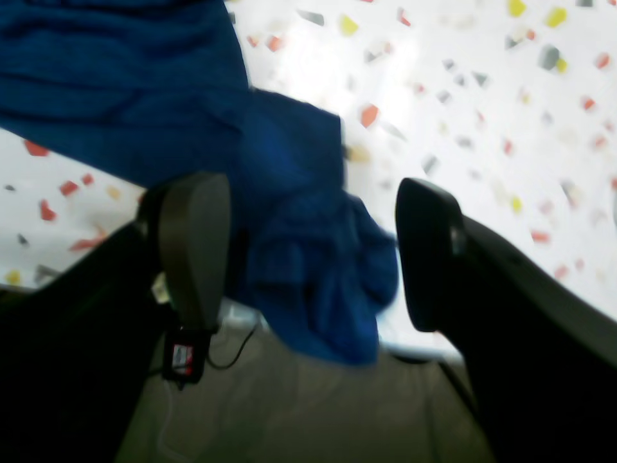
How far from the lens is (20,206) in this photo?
0.207 m

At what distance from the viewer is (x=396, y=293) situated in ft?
0.717

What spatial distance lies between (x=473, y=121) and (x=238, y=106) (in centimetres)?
14.2

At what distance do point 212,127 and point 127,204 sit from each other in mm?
69

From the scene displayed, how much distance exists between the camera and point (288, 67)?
20.5cm

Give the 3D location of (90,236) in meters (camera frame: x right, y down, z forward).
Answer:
(-0.130, 0.003, 0.210)

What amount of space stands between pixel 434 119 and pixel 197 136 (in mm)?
141

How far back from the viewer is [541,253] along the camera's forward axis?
0.225m

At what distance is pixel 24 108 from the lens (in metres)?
0.201

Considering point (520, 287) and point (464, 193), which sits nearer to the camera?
point (520, 287)

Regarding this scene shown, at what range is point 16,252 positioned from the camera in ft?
0.672

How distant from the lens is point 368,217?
214mm

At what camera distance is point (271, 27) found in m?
0.202

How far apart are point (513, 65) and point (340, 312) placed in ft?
0.589

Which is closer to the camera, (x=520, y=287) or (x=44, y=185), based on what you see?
(x=520, y=287)

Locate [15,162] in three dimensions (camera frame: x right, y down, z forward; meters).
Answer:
(-0.172, -0.040, 0.205)

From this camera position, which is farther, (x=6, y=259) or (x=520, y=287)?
(x=6, y=259)

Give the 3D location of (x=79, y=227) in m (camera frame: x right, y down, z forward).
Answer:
(-0.136, -0.002, 0.209)

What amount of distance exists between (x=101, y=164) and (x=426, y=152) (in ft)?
0.635

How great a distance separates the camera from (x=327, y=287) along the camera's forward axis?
20.4 cm
